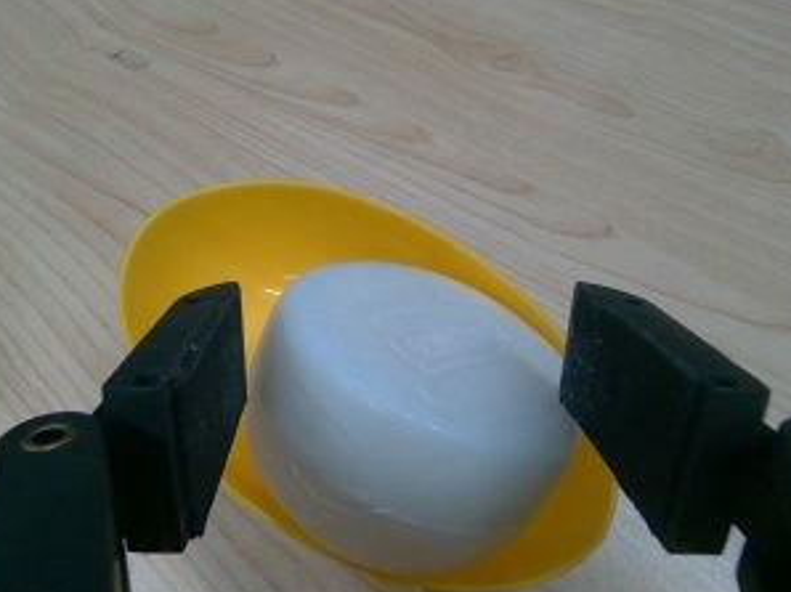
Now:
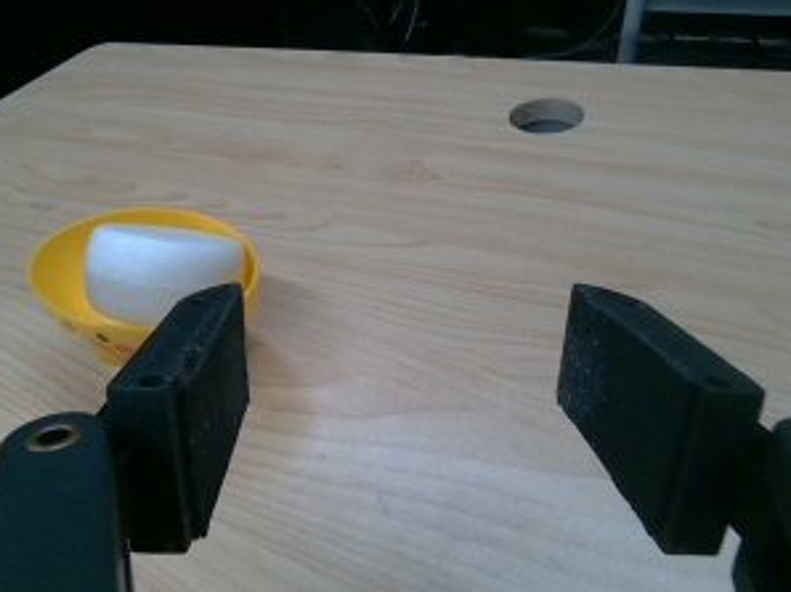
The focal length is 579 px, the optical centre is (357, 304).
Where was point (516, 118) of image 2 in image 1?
out of view
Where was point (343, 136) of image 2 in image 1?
[628, 45]
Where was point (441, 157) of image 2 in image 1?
out of view
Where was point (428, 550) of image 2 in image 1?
out of view
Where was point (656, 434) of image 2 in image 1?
on the gripper
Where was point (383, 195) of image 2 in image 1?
[709, 193]
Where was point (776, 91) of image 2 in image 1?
out of view
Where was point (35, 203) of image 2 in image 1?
[118, 52]
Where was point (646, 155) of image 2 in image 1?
out of view
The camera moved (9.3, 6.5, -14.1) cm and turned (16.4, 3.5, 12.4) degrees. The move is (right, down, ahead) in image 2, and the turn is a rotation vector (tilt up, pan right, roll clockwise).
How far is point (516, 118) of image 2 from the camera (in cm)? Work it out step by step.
Match in image 1: out of view, so can't triangulate
Depth ≈ 41.5 cm
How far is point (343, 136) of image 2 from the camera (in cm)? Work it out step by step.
Match in image 1: (628, 45)
Lens distortion: small
Corrected for the turn = (628, 45) rotated by (-16.4, -3.5, -12.4) degrees = (527, 187)
Disparity in x = 527 - 343 = 184 px
Pixels from centre = 527 - 357 = 170 px
Depth = (focal length * move right - pixels from centre * move ahead) / disparity = (579 * 9.3 - 170 * (-14.1)) / 184 = (5384.7 - (-2397)) / 184 = 7781.7 / 184 = 42.3 cm
